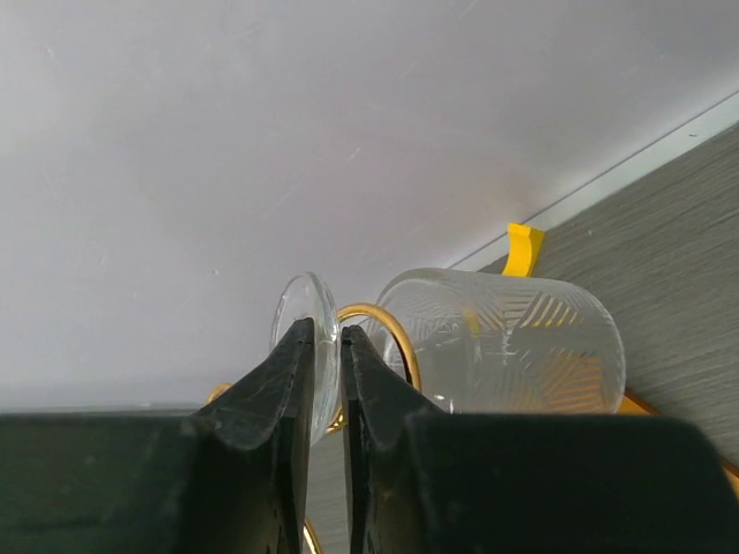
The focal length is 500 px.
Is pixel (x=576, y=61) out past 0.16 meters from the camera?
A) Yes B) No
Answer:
A)
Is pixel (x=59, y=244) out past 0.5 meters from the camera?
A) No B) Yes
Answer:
A)
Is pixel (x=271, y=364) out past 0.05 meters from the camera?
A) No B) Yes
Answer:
B)
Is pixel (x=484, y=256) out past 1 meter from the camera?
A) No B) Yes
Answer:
A)
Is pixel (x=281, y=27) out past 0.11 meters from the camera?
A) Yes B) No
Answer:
A)
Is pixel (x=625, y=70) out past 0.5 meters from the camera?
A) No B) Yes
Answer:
A)
